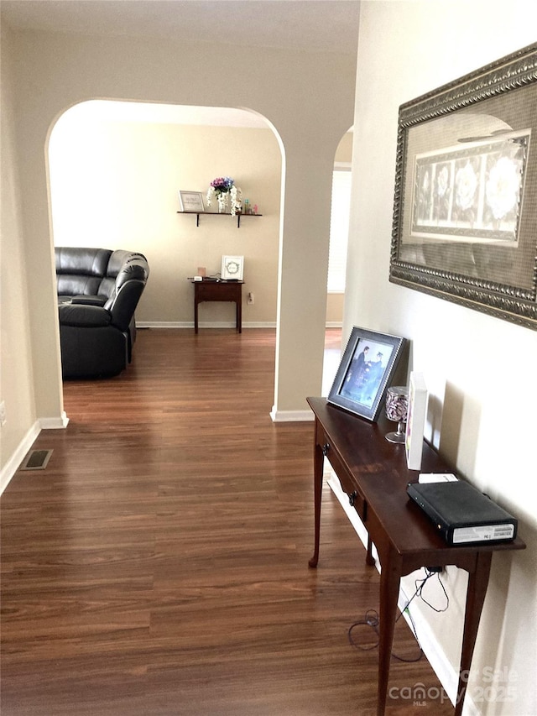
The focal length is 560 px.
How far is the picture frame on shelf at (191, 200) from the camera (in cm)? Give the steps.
Endpoints: (179, 201), (203, 201)
Actual size ≈ 30.0 cm
Size in pixels = 203 − 179 = 24 px
Depth = focal length × actual size ÷ size in pixels = 560 × 30.0 ÷ 24 = 700.0 cm
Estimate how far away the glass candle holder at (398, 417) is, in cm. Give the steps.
Endpoints: (396, 386), (396, 443)
Actual size ≈ 20.2 cm
Size in pixels = 443 − 386 = 57 px
Depth = focal length × actual size ÷ size in pixels = 560 × 20.2 ÷ 57 = 198.5 cm
